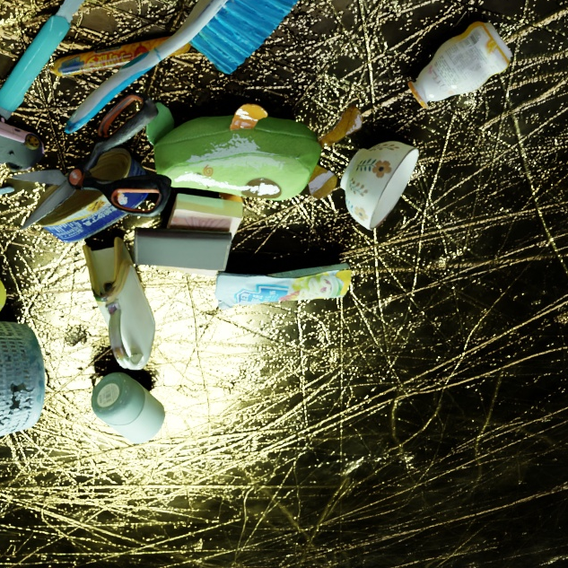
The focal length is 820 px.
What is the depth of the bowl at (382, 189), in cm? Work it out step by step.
Opposite edges: (407, 144), (359, 223)
Real size ≈ 11.5 cm
Size in pixels = sqrt((407 - 359)^2 + (223 - 144)^2) = 92 px
Distance = focal length * real size / size in pixels = 820 * 11.5 / 92 = 102.5 cm
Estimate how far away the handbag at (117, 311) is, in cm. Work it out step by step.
Opposite edges: (103, 247), (143, 367)
Real size ≈ 16.8 cm
Size in pixels = sqrt((143 - 103)^2 + (367 - 247)^2) = 126 px
Distance = focal length * real size / size in pixels = 820 * 16.8 / 126 = 109.3 cm
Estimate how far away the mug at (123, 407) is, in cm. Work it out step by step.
Opposite edges: (95, 385), (158, 432)
Real size ≈ 12.6 cm
Size in pixels = sqrt((158 - 95)^2 + (432 - 385)^2) = 79 px
Distance = focal length * real size / size in pixels = 820 * 12.6 / 79 = 130.8 cm
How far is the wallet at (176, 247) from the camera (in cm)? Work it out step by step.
Opposite edges: (133, 245), (229, 252)
Real size ≈ 12.3 cm
Size in pixels = sqrt((229 - 133)^2 + (252 - 245)^2) = 96 px
Distance = focal length * real size / size in pixels = 820 * 12.3 / 96 = 105.1 cm
